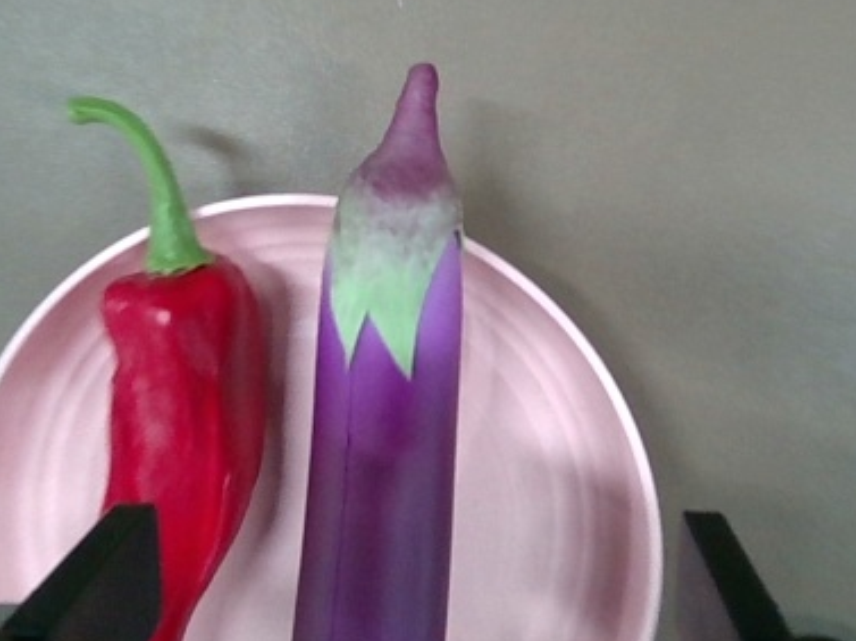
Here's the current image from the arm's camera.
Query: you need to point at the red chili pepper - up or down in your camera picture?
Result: Up, in its own frame.
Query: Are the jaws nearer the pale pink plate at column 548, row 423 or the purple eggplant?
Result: The purple eggplant is the nearer one.
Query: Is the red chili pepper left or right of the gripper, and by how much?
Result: Probably 64 millimetres left.
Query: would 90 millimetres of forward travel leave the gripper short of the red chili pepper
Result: No.
